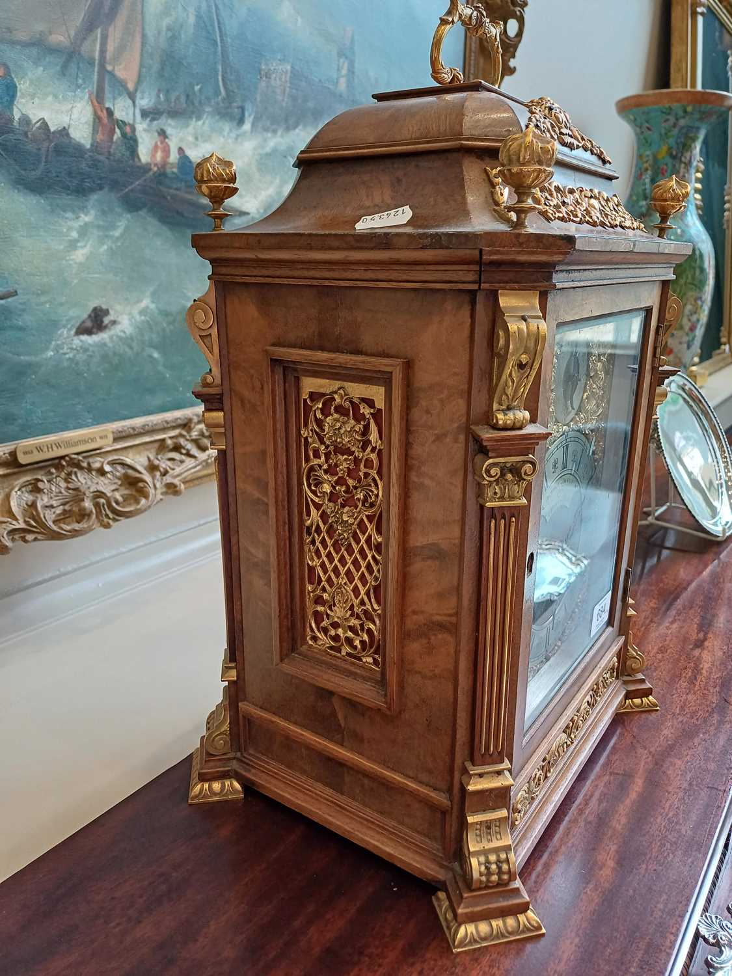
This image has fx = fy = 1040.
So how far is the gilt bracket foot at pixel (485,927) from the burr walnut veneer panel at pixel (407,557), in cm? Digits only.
25

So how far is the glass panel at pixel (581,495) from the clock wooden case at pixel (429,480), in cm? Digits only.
18

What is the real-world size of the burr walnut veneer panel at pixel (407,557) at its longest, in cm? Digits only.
35

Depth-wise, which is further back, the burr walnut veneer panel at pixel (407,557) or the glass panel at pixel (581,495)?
glass panel

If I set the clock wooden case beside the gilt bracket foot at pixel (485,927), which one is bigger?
clock wooden case

